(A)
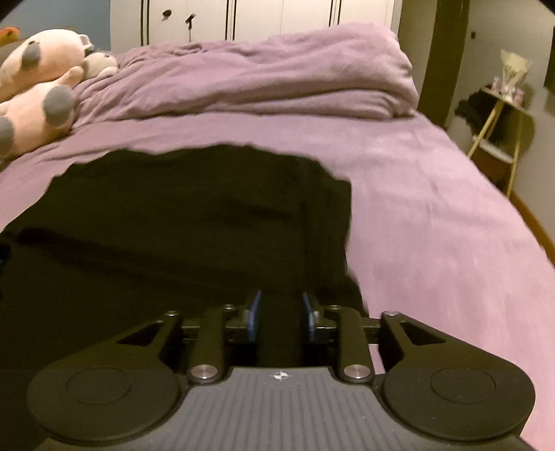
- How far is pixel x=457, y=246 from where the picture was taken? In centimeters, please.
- 23.2 cm
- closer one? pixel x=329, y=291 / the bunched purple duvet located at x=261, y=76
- Pixel x=329, y=291
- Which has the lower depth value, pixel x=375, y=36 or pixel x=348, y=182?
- Pixel x=348, y=182
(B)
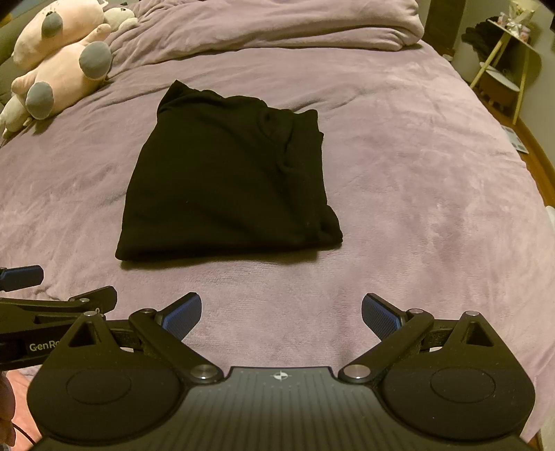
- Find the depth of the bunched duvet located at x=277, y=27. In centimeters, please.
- 49.8 cm
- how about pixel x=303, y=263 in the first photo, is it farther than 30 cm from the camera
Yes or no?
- No
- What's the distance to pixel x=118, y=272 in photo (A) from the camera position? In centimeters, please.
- 17.2 cm
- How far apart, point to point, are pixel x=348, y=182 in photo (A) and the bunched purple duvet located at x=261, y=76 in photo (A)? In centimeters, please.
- 38.8 cm
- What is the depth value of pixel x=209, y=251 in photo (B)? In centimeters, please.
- 23.0 cm
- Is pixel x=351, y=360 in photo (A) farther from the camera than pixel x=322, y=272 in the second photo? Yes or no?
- No
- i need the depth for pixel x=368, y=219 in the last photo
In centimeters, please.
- 25.9 cm
